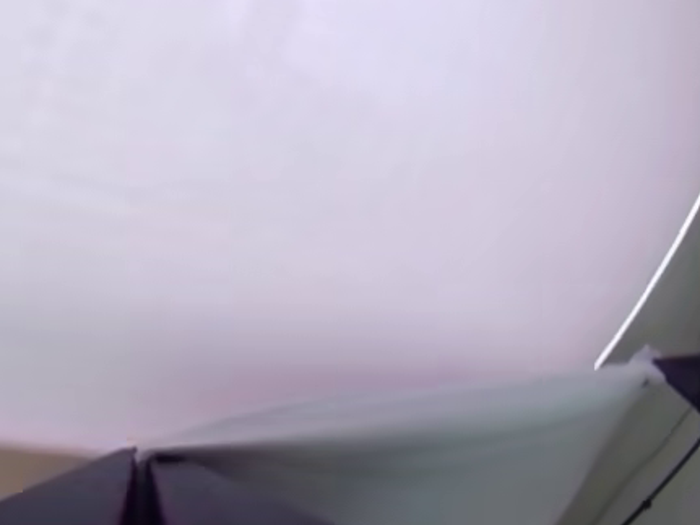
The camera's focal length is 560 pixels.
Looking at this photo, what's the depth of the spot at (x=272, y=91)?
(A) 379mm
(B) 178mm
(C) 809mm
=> A
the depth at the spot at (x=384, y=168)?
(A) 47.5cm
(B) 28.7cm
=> A
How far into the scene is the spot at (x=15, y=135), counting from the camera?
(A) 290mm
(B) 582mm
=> A
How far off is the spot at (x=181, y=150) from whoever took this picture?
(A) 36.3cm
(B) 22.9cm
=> A
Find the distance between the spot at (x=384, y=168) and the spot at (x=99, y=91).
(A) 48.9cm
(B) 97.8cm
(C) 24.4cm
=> C
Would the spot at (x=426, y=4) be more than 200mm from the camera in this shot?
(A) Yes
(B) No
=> A
